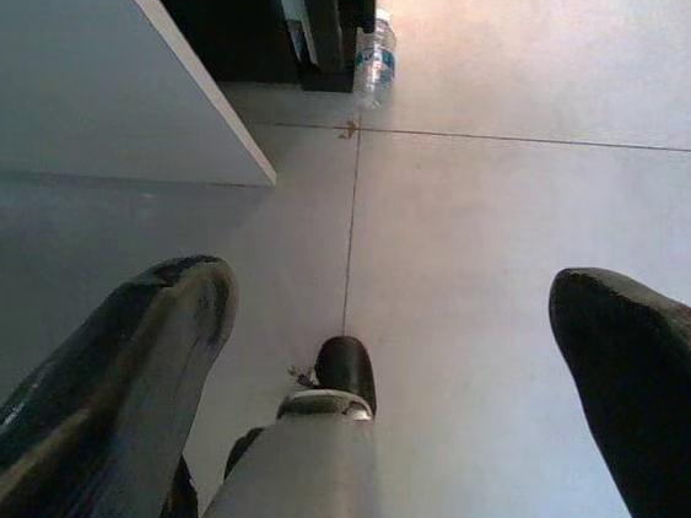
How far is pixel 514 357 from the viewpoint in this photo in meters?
0.619

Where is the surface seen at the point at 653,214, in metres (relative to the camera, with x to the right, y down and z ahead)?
(0.403, -0.058, 0.635)

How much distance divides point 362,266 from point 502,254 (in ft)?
0.595

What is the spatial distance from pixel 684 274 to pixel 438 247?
31.4 centimetres

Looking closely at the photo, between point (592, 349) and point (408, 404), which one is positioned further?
point (408, 404)

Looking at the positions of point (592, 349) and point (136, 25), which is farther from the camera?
point (136, 25)

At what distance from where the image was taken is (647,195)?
2.095 ft

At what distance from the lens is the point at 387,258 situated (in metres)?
0.645

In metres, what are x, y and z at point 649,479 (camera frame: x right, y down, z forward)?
(0.045, 0.032, 0.073)

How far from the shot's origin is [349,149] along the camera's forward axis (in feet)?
2.190

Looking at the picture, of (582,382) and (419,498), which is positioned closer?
(582,382)

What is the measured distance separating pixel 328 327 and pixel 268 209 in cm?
17.5

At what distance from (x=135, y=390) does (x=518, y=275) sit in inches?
24.44

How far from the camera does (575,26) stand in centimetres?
67.4

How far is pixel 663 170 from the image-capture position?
2.105 feet

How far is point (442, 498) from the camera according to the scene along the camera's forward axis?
1.990ft

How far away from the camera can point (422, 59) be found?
679mm

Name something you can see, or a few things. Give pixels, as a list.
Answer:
- small water bottle (376, 58)
